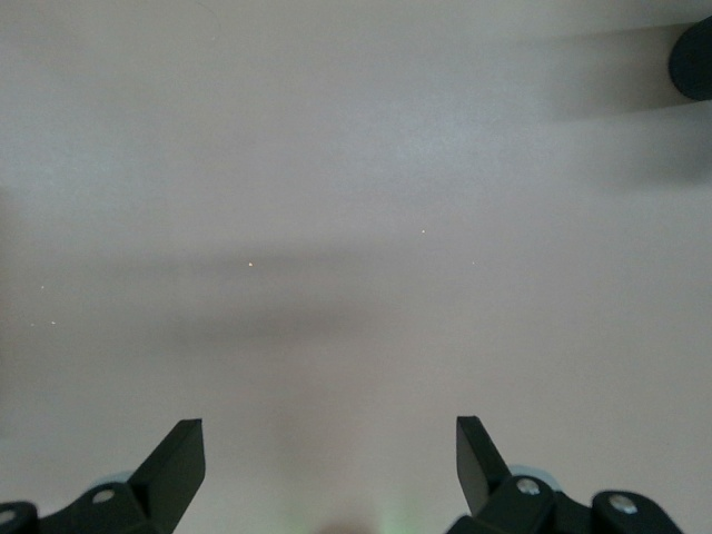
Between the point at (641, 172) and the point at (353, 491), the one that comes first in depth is the point at (641, 172).
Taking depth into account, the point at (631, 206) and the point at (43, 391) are 0.904 m apart.
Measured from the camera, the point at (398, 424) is 0.651 m away.
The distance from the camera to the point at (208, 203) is 0.596 m.
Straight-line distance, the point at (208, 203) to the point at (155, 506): 0.527 m.
